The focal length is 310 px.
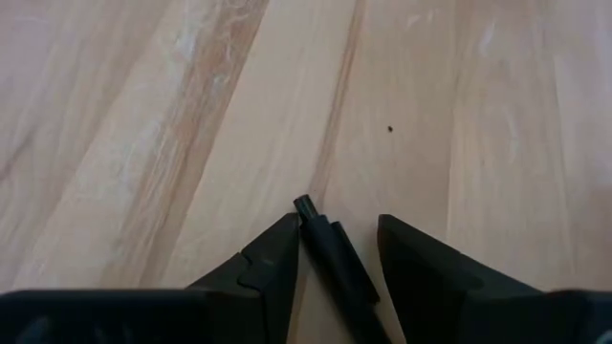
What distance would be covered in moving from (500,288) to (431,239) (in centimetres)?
2.6

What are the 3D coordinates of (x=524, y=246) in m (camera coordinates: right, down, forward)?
(0.077, 0.026, 0.110)

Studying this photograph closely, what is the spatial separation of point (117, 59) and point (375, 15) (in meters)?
0.116

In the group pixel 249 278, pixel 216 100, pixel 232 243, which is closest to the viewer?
pixel 249 278

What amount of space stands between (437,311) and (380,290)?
0.036 m

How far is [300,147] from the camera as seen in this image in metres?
0.119

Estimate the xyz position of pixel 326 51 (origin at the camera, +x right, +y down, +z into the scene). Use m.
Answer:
(0.008, -0.054, 0.136)

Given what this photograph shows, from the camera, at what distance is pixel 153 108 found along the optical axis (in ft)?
0.398

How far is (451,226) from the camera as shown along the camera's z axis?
0.363 ft

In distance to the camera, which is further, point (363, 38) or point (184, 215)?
point (363, 38)

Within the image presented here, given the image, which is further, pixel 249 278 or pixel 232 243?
pixel 232 243

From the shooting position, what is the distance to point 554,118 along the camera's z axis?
130mm

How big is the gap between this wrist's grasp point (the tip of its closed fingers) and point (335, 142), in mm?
32

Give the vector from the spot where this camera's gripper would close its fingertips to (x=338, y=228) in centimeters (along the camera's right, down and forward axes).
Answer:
(0.0, 0.0, -0.5)

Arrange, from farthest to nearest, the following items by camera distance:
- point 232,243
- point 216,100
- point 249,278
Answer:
1. point 216,100
2. point 232,243
3. point 249,278

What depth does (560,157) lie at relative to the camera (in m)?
0.123

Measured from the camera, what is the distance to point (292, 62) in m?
0.133

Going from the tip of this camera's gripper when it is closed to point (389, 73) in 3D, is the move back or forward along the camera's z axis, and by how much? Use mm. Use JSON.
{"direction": "forward", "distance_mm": 25}

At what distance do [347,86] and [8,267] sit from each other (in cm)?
13.4

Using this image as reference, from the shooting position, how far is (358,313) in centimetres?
9.5

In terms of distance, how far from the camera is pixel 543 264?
10.8cm

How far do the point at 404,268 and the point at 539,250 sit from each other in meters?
0.062

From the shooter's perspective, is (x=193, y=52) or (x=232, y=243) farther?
(x=193, y=52)

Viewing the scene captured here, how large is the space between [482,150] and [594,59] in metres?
0.080

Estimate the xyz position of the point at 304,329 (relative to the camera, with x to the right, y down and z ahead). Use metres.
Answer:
(-0.001, 0.049, 0.096)

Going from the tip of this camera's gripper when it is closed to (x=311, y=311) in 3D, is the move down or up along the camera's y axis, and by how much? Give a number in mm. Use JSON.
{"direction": "down", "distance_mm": 25}

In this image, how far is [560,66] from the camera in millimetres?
140
